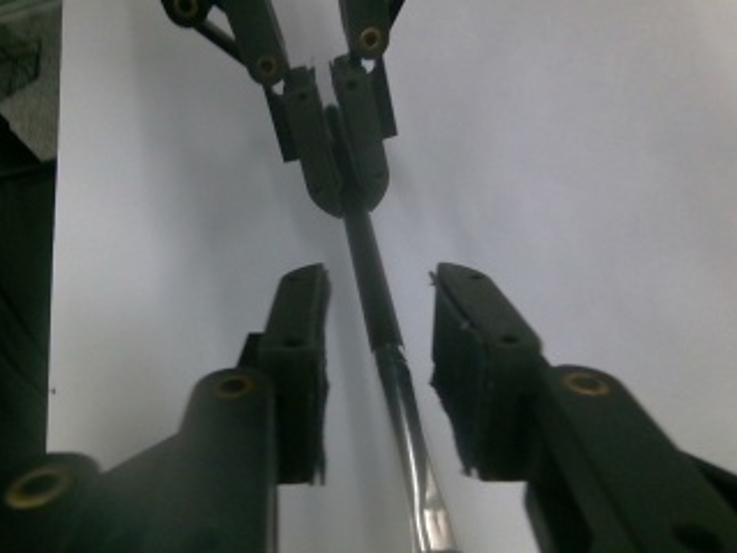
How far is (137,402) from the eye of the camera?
18.1cm

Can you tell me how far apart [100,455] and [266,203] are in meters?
0.11

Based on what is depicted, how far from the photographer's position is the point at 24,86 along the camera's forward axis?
904 millimetres

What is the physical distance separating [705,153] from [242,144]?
173 mm

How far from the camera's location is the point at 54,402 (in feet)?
0.60

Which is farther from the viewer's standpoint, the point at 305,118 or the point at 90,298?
the point at 90,298

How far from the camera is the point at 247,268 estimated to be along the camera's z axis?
19.0 cm

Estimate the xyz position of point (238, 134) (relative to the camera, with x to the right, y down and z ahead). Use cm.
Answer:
(-5.4, -5.9, 20.6)

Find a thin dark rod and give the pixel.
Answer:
(374, 286)

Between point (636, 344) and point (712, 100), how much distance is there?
0.10 m

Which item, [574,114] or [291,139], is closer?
[291,139]

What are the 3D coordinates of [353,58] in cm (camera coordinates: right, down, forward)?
(-0.4, -5.6, 12.9)

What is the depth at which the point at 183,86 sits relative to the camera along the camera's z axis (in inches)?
8.49

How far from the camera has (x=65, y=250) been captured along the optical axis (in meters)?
0.20

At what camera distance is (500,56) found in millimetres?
202

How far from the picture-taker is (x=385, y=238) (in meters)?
0.19

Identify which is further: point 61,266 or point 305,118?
point 61,266

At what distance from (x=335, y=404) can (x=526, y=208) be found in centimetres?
9.8
